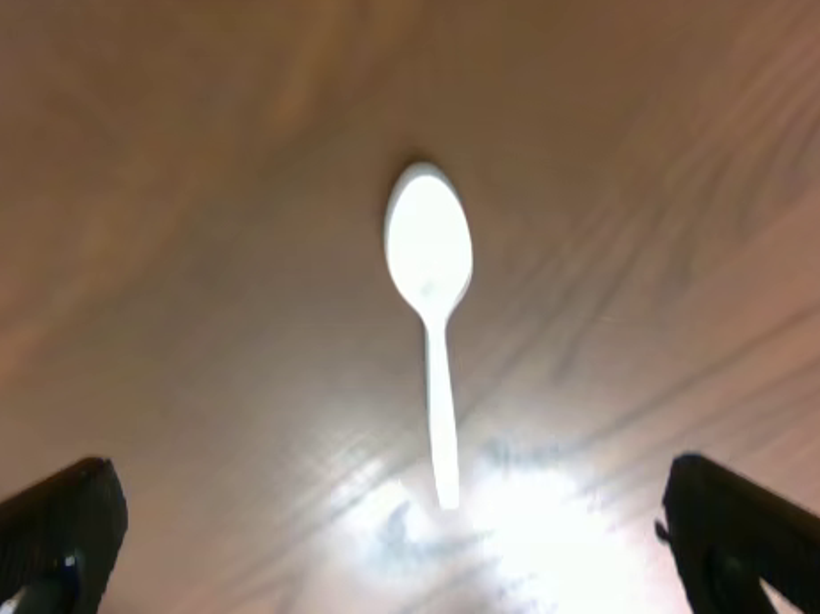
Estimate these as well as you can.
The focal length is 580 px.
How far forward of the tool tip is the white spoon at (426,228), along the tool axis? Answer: 0.185 m
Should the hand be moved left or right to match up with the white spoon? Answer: right
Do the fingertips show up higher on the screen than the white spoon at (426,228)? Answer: no
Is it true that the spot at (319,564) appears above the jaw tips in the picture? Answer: no
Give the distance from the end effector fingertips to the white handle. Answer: 0.198 m
